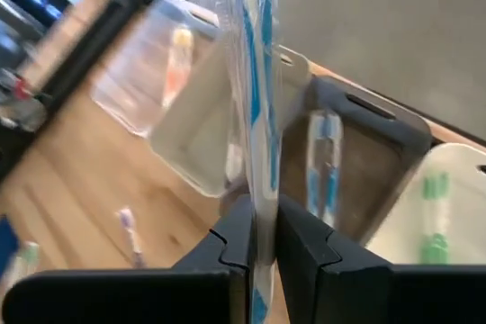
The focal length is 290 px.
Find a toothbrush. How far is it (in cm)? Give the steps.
Pixel: (326, 125)
Edges: (306, 167), (338, 169)
Apparent size = √((338 − 306)² + (169 − 167)²) = 32 px
True size ≈ 4.0 cm
Distance from the camera = focal length × true size / apparent size = 290 × 4.0 / 32 = 36.2 cm
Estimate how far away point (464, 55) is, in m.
0.349
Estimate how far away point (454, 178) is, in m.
0.295
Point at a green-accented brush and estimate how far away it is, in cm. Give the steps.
Pixel: (436, 181)
Edges: (424, 217), (448, 218)
Apparent size = √((448 − 424)² + (218 − 217)²) = 24 px
True size ≈ 2.3 cm
Distance from the camera = focal length × true size / apparent size = 290 × 2.3 / 24 = 27.8 cm
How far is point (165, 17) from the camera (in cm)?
52.5
